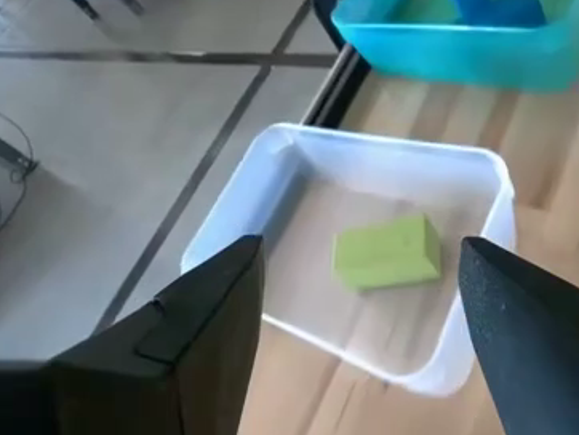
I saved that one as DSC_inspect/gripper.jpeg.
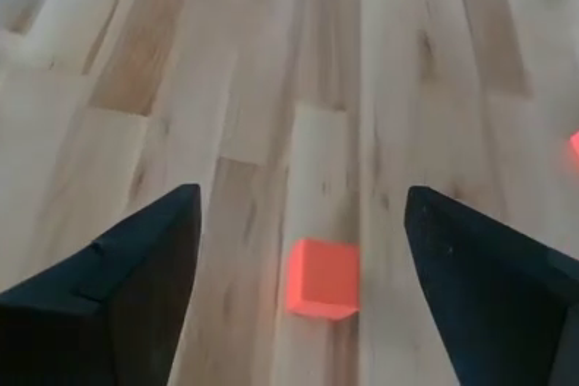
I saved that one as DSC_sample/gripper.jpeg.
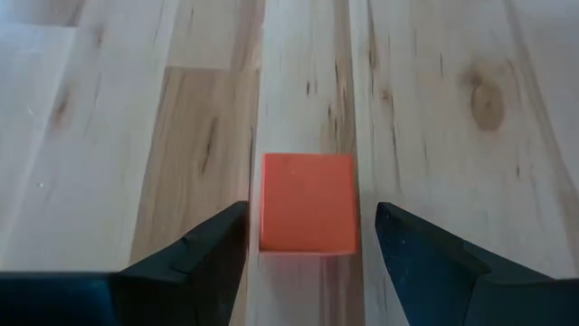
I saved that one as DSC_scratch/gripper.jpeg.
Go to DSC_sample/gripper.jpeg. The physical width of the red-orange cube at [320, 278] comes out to 3.5 centimetres.
